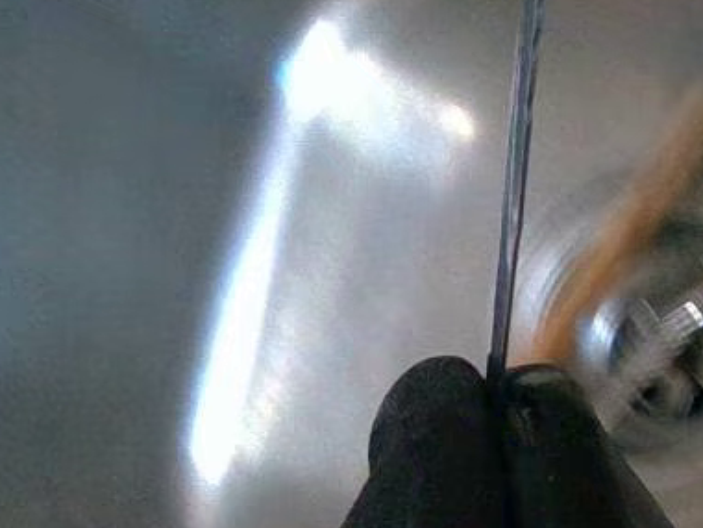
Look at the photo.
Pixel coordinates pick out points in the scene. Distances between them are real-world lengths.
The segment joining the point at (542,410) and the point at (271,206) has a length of 26.2 cm.
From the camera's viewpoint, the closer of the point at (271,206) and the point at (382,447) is the point at (382,447).
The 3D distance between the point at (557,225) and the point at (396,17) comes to 12.1 cm.
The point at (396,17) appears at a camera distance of 31.6 cm.
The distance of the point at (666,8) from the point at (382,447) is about 21.5 cm.
